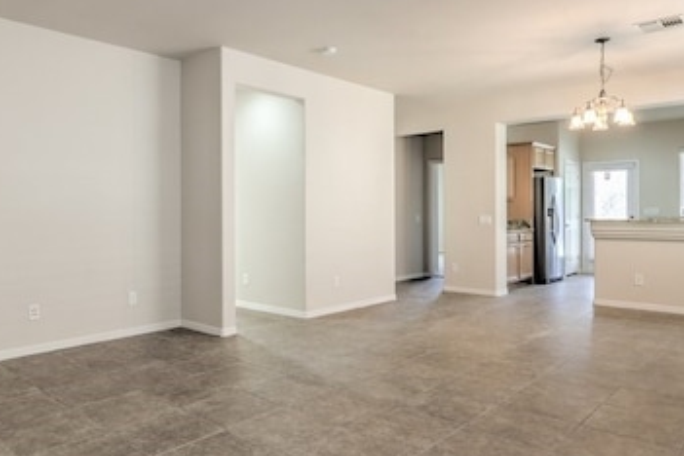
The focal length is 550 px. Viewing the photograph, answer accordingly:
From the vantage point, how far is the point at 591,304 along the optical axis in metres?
7.63

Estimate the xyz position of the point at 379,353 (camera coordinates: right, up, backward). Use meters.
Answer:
(0.27, -1.06, -4.80)

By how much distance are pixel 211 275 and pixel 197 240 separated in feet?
1.27

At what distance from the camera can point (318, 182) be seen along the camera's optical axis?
6.34m

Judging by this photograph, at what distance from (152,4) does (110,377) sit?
2.81m

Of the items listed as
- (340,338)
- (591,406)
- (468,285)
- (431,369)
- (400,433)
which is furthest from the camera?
(468,285)

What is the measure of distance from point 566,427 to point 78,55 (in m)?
4.66

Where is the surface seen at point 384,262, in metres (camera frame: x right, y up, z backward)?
(0.51, -0.44, -7.54)

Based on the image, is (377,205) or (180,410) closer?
(180,410)

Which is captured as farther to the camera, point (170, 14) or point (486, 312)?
point (486, 312)

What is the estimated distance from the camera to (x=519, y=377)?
4291 millimetres

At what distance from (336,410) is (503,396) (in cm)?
115

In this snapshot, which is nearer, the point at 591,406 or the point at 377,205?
the point at 591,406

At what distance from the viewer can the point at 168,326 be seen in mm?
5436

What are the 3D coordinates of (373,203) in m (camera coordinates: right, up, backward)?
(0.35, 0.33, -7.28)

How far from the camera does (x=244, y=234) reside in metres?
6.66

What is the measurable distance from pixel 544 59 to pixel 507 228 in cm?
351

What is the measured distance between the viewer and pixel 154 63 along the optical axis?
17.2 ft

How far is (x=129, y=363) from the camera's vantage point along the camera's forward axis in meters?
4.21

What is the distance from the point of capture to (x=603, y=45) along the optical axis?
555 centimetres

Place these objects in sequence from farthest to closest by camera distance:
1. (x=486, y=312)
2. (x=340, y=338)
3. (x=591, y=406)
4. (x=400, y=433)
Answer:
(x=486, y=312) → (x=340, y=338) → (x=591, y=406) → (x=400, y=433)

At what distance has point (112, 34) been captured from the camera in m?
4.55

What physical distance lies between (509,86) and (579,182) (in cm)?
478
